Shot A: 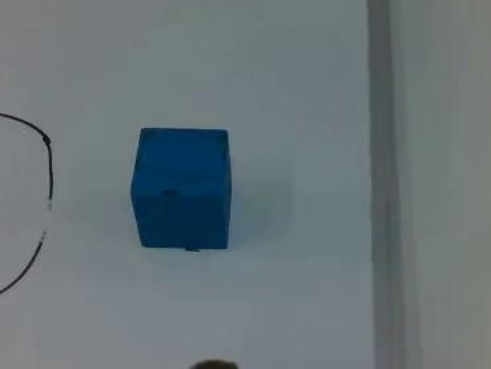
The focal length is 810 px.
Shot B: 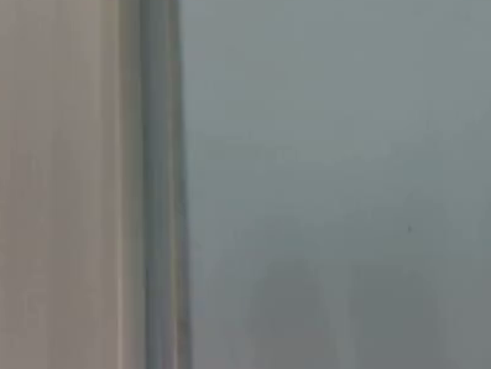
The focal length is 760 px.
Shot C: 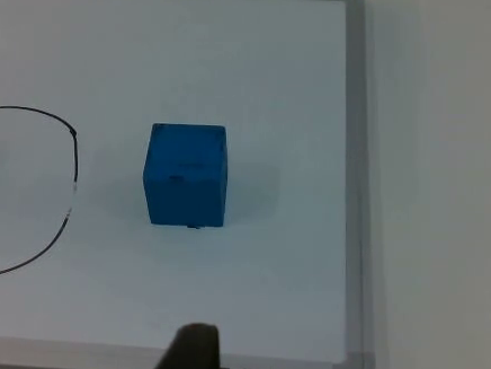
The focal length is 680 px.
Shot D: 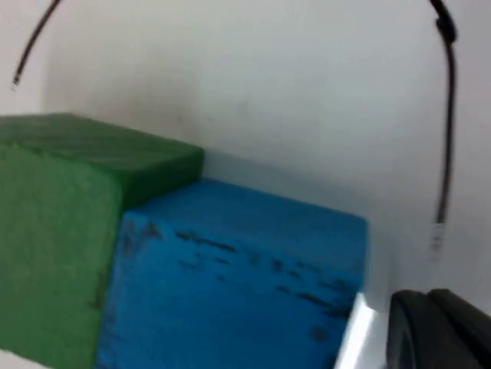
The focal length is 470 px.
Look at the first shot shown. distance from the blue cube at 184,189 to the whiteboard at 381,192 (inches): 5.2
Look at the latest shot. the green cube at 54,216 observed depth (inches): 4.1
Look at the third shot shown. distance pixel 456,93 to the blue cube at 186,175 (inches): 10.0
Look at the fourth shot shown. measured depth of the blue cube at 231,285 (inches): 3.8
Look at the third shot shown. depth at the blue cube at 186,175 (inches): 16.8
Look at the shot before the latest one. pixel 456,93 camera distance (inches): 21.9
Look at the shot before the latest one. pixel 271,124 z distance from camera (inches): 20.8
